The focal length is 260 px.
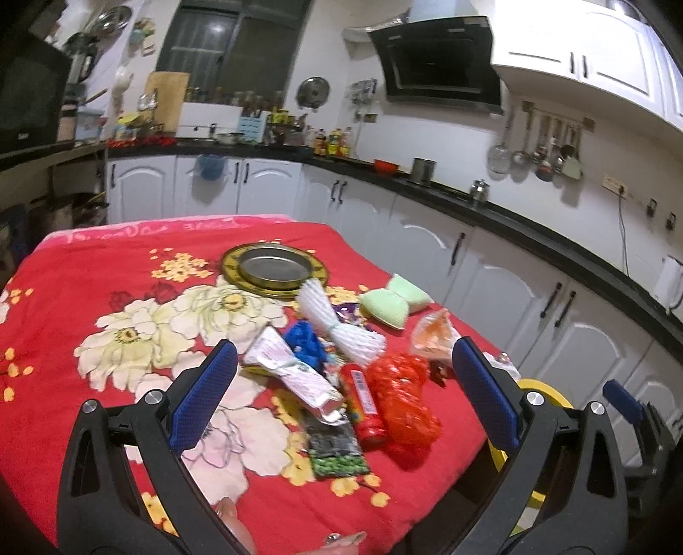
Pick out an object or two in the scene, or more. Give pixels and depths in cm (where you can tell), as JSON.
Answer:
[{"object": "bench", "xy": [56, 299]}, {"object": "blue wrapper", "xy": [305, 342], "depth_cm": 27.2}, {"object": "red tube", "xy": [363, 406], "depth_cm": 22.7}, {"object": "crumpled red plastic bag", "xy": [401, 393], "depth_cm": 24.1}, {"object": "dark snack packet", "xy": [335, 444], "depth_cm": 19.2}, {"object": "pale green sponge", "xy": [393, 301], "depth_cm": 41.2}]

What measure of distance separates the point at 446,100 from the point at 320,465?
1.738 m

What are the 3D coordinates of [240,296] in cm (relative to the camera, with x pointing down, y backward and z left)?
(3.5, -36.3, 14.8)

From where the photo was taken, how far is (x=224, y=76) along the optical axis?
1.506m

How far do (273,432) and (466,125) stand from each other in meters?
1.686

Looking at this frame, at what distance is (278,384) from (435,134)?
1697mm

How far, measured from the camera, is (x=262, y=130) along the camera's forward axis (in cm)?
184.4

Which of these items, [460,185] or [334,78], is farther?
[334,78]

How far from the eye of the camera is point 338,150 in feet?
6.195

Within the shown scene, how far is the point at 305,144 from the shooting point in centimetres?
201.8

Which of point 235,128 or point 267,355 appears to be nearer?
point 267,355

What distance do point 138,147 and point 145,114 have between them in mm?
398

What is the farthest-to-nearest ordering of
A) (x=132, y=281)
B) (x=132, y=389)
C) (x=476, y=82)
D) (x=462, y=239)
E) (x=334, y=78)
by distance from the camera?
(x=334, y=78) → (x=476, y=82) → (x=462, y=239) → (x=132, y=281) → (x=132, y=389)

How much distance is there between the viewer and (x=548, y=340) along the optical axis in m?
0.637

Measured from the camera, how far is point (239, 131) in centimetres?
173.7

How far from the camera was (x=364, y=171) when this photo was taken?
1.229m

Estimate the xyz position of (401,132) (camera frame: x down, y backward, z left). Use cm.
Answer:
(-99.4, -165.4, -42.8)

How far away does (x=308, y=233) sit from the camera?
650 mm
